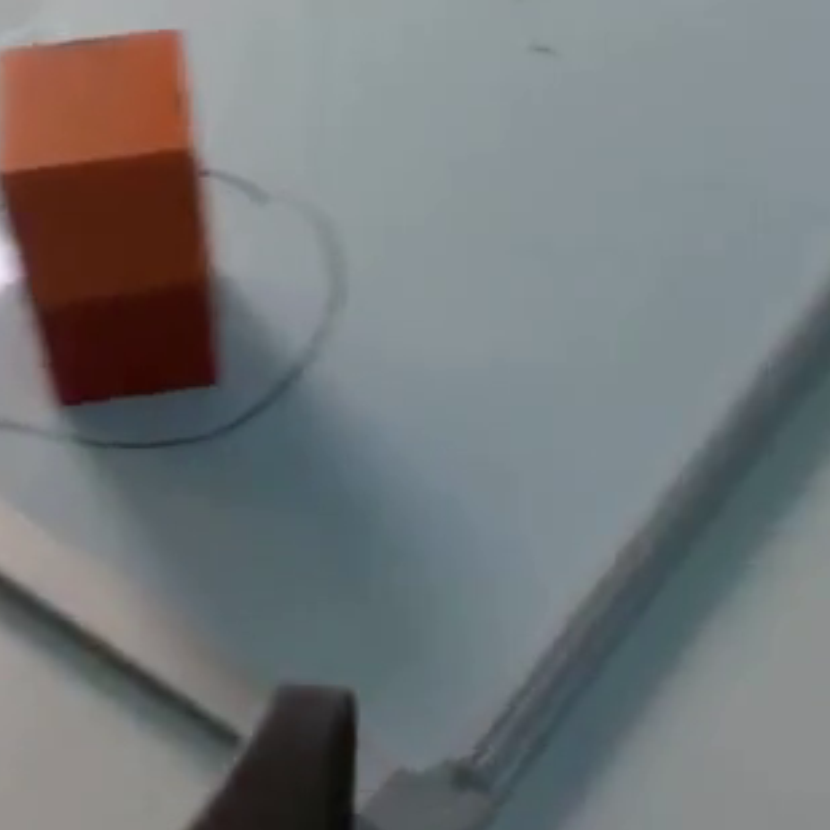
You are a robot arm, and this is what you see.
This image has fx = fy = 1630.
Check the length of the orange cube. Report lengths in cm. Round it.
approx. 10 centimetres

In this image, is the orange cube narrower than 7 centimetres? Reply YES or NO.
YES

